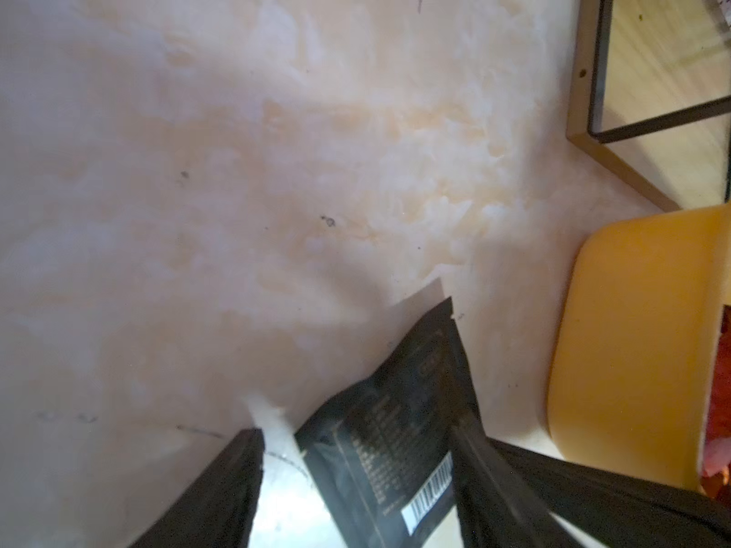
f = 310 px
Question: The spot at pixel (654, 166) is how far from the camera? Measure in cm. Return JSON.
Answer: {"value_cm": 23.5}

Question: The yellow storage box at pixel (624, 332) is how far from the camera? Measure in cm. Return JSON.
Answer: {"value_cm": 15.1}

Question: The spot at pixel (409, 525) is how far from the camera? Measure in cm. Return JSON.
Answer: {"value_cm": 12.7}

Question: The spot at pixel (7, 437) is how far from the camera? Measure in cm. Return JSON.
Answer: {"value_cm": 6.7}

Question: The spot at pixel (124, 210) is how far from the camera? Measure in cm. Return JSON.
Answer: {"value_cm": 7.7}

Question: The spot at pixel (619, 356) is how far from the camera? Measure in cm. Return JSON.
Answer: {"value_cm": 15.1}

